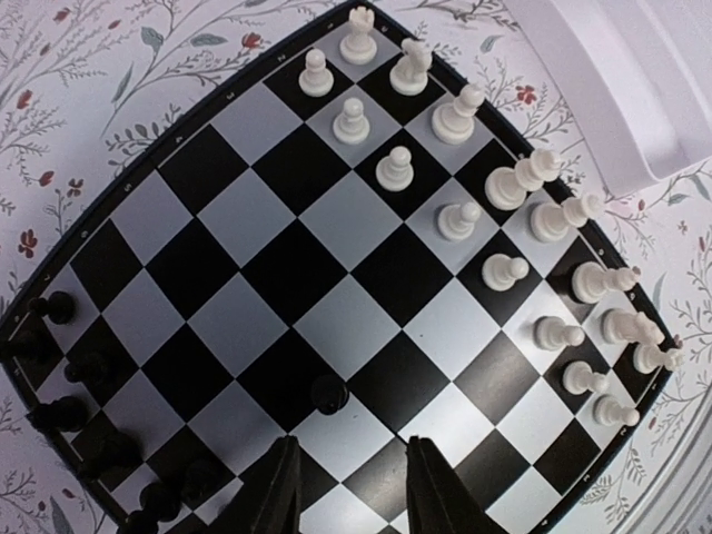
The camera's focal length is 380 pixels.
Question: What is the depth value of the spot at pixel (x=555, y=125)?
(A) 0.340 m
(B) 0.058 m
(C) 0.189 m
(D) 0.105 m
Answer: C

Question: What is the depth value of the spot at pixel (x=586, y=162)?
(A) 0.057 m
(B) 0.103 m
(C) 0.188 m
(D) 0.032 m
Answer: C

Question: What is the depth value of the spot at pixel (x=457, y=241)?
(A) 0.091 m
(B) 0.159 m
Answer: B

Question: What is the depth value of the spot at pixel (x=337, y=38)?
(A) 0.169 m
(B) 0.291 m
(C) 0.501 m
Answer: A

